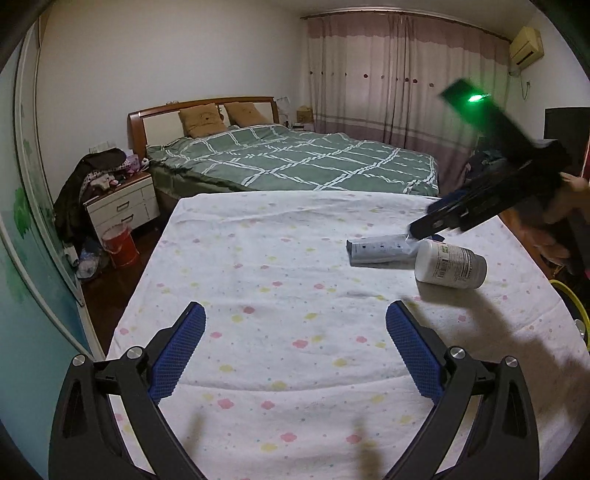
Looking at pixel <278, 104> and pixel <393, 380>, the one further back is pixel <278, 104>.
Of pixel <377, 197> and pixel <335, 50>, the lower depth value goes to pixel <377, 197>.
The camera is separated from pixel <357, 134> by 2.82 metres.
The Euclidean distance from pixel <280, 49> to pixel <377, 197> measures 3.33 metres.
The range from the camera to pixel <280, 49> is 2.33 metres.
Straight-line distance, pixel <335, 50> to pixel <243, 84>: 1.49 metres.
